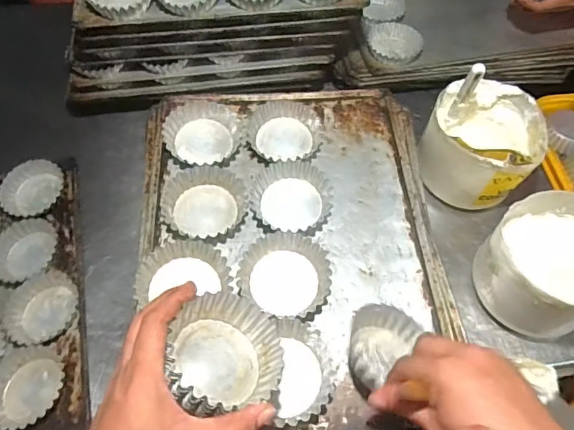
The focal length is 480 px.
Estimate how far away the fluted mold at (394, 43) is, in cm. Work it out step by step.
Edges: (366, 40), (423, 40)
True size ~ 10.6 cm
Size in the image = 423 - 366 = 57 px
Distance = focal length * true size / size in the image = 480 * 10.6 / 57 = 89.3 cm
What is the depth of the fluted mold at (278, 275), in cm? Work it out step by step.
Edges: (236, 275), (331, 275)
True size ~ 10.5 cm
Size in the image = 331 - 236 = 95 px
Distance = focal length * true size / size in the image = 480 * 10.5 / 95 = 53.1 cm
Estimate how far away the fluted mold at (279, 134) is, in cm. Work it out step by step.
Edges: (247, 131), (319, 131)
True size ~ 9.7 cm
Size in the image = 319 - 247 = 72 px
Distance = focal length * true size / size in the image = 480 * 9.7 / 72 = 64.7 cm
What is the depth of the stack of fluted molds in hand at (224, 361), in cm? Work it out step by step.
Edges: (222, 292), (222, 413)
True size ~ 10.2 cm
Size in the image = 413 - 292 = 121 px
Distance = focal length * true size / size in the image = 480 * 10.2 / 121 = 40.5 cm
